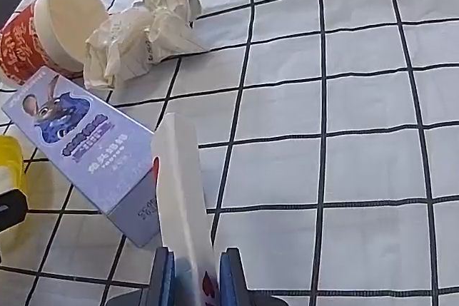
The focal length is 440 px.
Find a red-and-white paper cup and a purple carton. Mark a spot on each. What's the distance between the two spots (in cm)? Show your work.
Red-and-white paper cup: at (51, 32), depth ≈ 26.9 cm
Purple carton: at (98, 148), depth ≈ 20.9 cm
Offset in the image plane ≈ 9.0 cm
Depth offset = 26.9 − 20.9 = 6.0 cm
Total distance = √(offset in the image plane² + depth offset²) = √(9.0² + 6.0²) = 10.8 cm
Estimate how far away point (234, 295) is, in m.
0.095
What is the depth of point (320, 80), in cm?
22.3
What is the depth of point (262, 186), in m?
0.197
